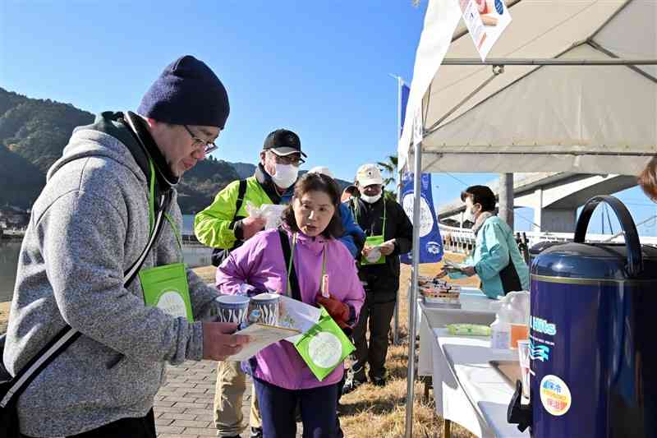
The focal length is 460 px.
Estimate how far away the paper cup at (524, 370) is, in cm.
131.5
